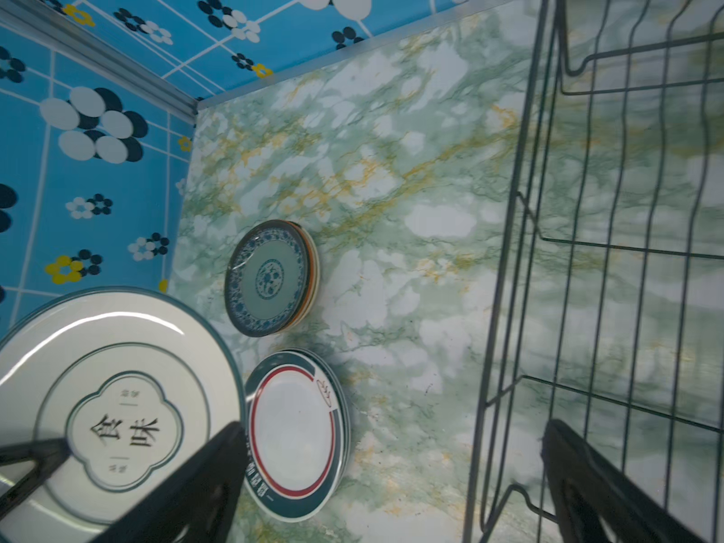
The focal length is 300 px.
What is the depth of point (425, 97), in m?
0.387
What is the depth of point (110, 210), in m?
0.582
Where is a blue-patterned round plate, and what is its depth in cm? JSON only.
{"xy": [267, 270], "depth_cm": 42.6}
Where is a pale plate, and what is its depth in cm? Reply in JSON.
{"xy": [113, 370], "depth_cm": 23.4}
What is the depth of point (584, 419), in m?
0.263
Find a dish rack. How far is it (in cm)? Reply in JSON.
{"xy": [645, 342], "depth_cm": 25.2}
